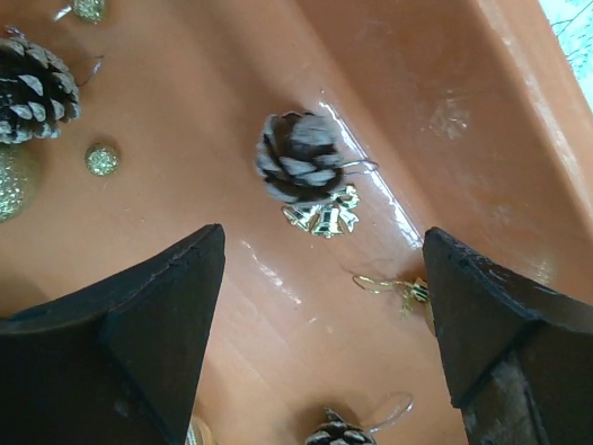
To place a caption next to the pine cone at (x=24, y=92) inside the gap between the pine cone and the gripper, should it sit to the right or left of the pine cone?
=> right
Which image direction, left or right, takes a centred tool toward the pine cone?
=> left
